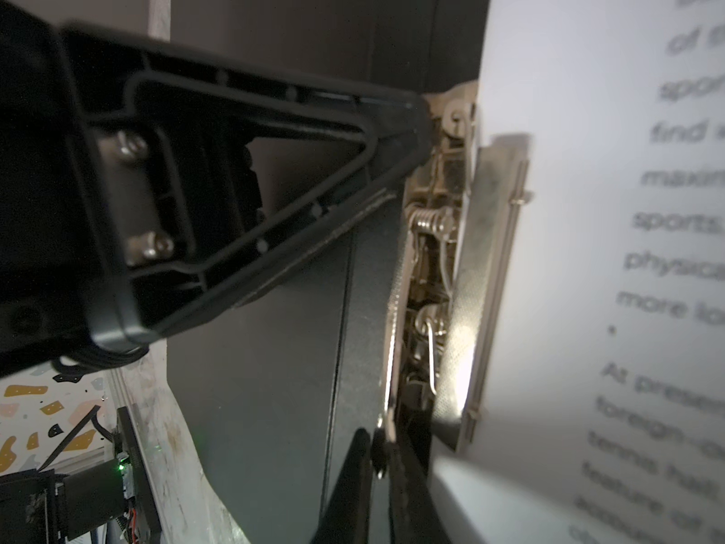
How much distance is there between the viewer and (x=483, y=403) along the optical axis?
0.072 m

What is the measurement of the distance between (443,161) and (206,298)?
0.063 metres

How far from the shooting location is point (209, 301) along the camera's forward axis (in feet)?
0.233

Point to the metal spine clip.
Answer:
(471, 263)

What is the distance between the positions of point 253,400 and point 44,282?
11.1 cm

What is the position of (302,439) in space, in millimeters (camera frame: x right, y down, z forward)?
(-25, 67, 132)

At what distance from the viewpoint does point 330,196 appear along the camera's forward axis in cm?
7.6

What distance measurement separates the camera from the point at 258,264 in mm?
73

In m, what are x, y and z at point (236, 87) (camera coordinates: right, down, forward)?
(-0.029, -0.040, 0.072)

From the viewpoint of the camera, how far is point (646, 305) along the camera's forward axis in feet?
0.162

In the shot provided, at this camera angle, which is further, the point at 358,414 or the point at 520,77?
the point at 358,414

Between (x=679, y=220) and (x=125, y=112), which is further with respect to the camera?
(x=125, y=112)

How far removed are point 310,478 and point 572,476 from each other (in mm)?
105

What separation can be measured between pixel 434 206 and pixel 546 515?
6.9cm

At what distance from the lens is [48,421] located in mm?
605

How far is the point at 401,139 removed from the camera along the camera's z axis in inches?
2.85

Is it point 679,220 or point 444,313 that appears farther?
point 444,313

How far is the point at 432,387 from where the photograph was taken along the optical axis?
0.080m
